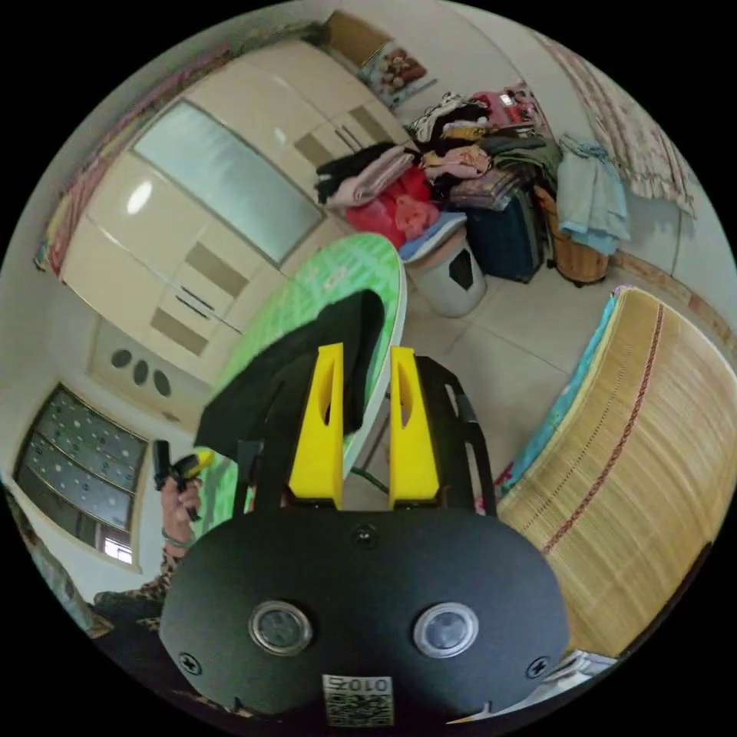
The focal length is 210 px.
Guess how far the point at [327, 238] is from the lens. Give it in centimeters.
123 centimeters
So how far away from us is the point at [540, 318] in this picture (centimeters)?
94 centimeters
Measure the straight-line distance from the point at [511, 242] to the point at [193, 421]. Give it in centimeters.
330 centimeters
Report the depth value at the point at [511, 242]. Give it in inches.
35 inches
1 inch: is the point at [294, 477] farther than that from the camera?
yes
